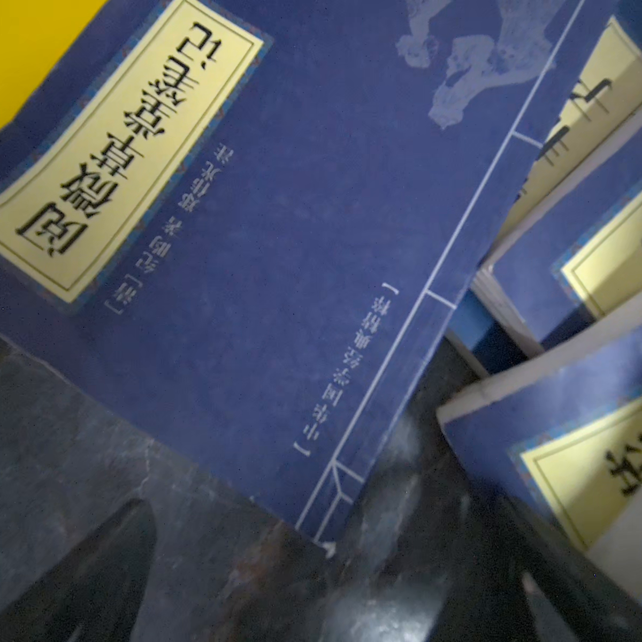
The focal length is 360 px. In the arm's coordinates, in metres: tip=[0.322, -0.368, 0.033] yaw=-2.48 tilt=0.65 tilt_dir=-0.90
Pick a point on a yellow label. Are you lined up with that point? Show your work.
Yellow label: pixel (58, 221)
Going straight down, the gripper lands at: (313, 525)
Gap right in the image ≈ -0.069 m
Gap up in the image ≈ 0.075 m
Image right, in the arm's axes = (cos(yaw), sin(yaw)) = (cos(-2.48), sin(-2.48)) = (-0.789, -0.614)
Image up, in the arm's axes = (-sin(yaw), cos(yaw)) = (0.614, -0.789)
Move = gap right × image right + gap up × image up = -0.069 × (-0.789, -0.614) + 0.075 × (0.614, -0.789) = (0.100, -0.017) m
Target = tip + move = (0.322, -0.368) + (0.100, -0.017) = (0.422, -0.385) m
Distance to move = √(0.100² + (-0.017)²) = 0.101 m
Lined up (within 0.02 m)? 0.101 ≥ 0.02, so no
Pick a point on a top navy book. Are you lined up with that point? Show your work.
Top navy book: pixel (219, 228)
Going straight down, the gripper lands at: (313, 525)
Gap right in the image ≈ -0.026 m
Gap up in the image ≈ 0.074 m
Image right, in the arm's axes = (cos(yaw), sin(yaw)) = (cos(-2.48), sin(-2.48)) = (-0.789, -0.614)
Image up, in the arm's axes = (-sin(yaw), cos(yaw)) = (0.614, -0.789)
Move = gap right × image right + gap up × image up = -0.026 × (-0.789, -0.614) + 0.074 × (0.614, -0.789) = (0.066, -0.042) m
Target = tip + move = (0.322, -0.368) + (0.066, -0.042) = (0.388, -0.410) m
Distance to move = √(0.066² + (-0.042)²) = 0.078 m
Lined up (within 0.02 m)? 0.078 ≥ 0.02, so no
